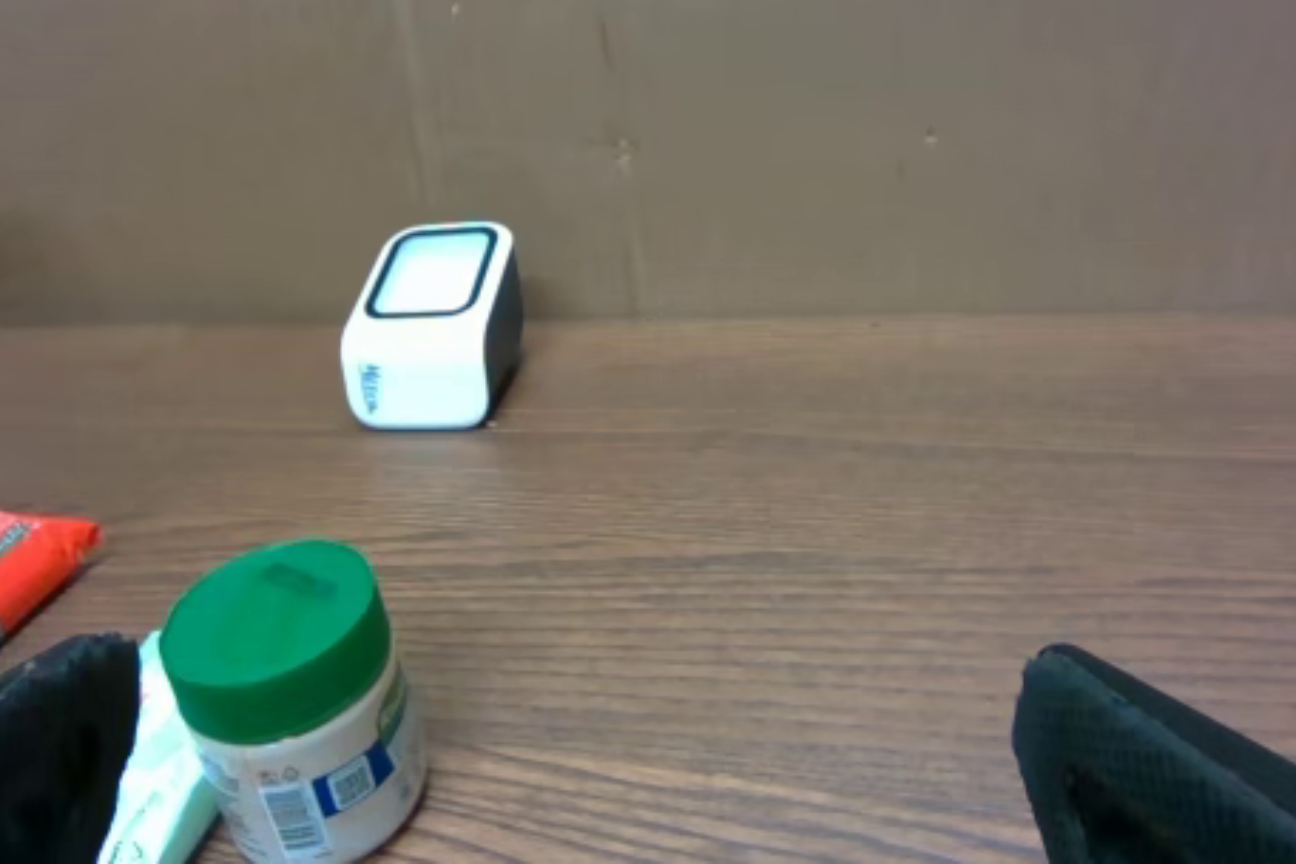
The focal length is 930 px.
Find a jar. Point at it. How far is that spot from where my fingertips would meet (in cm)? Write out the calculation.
Where the fingertips would meet: at (578, 687), depth ≈ 9.5 cm
Jar: at (277, 640), depth ≈ 26.7 cm
Ahead = object depth − fingertip depth = 26.7 − 9.5 = 17.2 cm
Right of the fingertips ≈ -8.8 cm
Down from the fingertips ≈ 5.0 cm
Total distance = √(ahead² + right² + down²) = √(17.2² + (-8.8)² + 5.0²) = 20.0 cm
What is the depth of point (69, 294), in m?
0.807
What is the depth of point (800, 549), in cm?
40.1
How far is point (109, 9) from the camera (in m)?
0.672
